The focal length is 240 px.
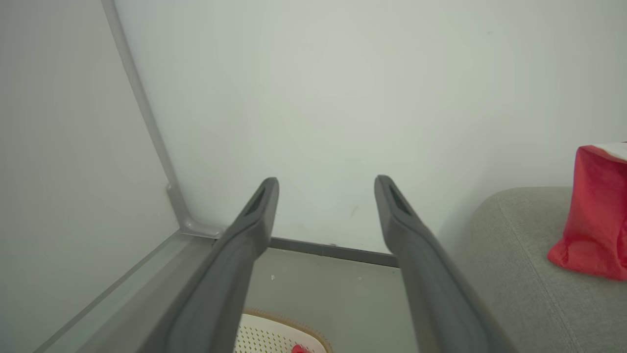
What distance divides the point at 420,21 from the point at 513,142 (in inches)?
11.42

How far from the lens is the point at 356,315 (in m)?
0.594

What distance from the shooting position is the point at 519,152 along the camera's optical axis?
0.463 m

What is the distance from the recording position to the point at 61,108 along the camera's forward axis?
20.14 inches

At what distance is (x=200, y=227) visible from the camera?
2.704 feet

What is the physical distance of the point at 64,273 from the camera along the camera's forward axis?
53.1cm

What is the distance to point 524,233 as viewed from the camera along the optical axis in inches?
13.37

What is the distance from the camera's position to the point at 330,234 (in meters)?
0.722

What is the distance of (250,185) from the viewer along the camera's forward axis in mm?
727

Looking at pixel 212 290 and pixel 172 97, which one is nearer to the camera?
pixel 212 290

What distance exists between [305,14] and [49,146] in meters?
0.610

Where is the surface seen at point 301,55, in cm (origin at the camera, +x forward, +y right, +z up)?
(50.7, -2.5, 25.0)

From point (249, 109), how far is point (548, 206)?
617 mm

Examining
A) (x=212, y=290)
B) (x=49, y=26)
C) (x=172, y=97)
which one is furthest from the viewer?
(x=172, y=97)

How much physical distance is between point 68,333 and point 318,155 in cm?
73.5

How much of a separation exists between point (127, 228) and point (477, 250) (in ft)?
2.767

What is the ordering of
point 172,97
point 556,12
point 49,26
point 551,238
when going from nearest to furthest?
point 551,238 < point 556,12 < point 49,26 < point 172,97

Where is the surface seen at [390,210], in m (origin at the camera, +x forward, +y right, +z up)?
(0.086, 0.028, -0.013)

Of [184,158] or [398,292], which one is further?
[184,158]

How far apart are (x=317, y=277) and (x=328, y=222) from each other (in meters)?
0.163

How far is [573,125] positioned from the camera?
41.1 cm

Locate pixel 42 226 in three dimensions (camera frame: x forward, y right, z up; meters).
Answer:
(0.492, -0.584, -0.112)
